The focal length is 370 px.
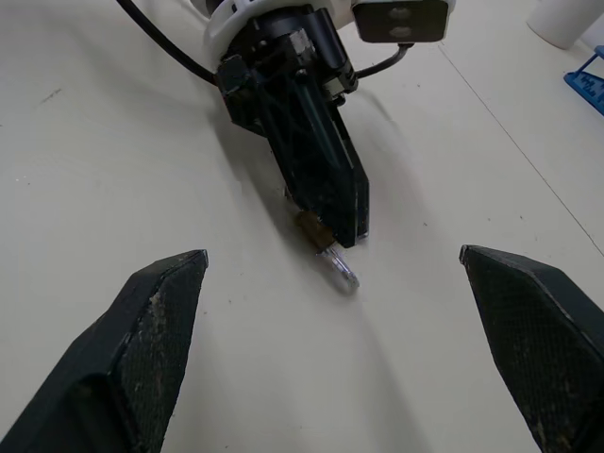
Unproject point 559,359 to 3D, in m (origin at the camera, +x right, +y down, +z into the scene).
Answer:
(0.046, 0.023, 0.065)

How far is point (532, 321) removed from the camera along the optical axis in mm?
72

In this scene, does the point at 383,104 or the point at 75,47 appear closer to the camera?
the point at 75,47

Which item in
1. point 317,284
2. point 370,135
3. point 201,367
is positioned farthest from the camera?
point 370,135

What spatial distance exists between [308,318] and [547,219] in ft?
0.756

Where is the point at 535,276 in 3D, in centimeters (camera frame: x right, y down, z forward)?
(4.7, 1.0, 7.3)

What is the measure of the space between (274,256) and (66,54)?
158 millimetres

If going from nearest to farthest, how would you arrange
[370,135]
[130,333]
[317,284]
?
[130,333] < [317,284] < [370,135]

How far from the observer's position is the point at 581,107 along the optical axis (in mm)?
448

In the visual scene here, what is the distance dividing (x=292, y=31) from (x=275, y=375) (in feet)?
0.464

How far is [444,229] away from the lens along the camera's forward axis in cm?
23.5

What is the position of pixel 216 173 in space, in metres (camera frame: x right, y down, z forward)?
(-0.042, -0.027, 0.193)

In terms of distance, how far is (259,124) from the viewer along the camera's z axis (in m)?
0.177

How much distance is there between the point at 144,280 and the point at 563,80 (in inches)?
22.89

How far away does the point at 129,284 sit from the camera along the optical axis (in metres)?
0.075

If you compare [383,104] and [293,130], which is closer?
[293,130]

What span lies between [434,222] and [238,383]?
0.515 ft

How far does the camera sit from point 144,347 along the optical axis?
0.066 m

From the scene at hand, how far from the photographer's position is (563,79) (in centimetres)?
47.4

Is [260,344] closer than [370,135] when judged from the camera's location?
Yes

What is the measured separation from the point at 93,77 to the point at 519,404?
0.751 ft

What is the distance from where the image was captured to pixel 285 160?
0.532 ft

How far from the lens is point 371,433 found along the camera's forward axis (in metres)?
0.151
